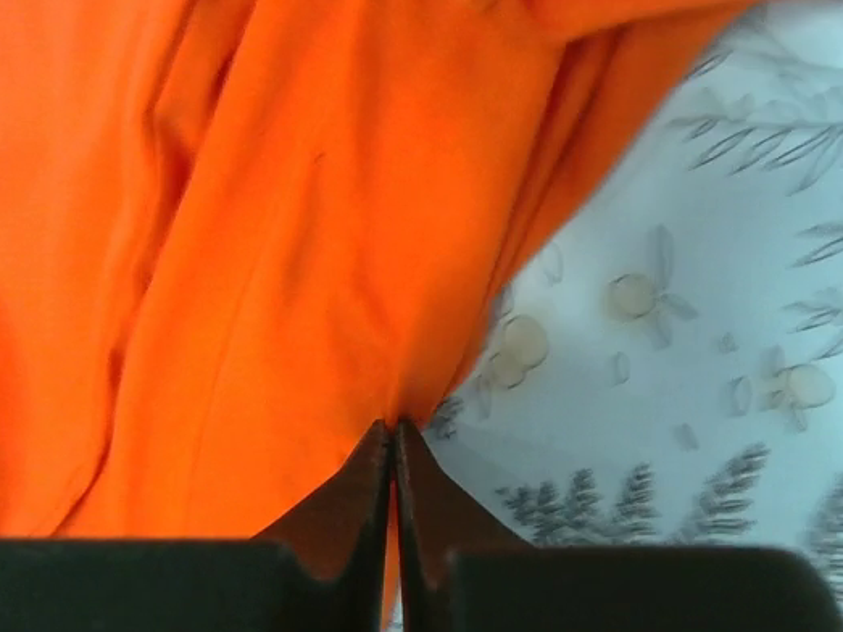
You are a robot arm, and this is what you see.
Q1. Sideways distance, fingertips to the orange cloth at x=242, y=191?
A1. It comes to 35 millimeters left.

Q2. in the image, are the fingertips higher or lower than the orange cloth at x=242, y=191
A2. In the image, the fingertips appear lower than the orange cloth at x=242, y=191.

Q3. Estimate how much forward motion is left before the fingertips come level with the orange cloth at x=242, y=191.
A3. Roughly 41 millimeters.

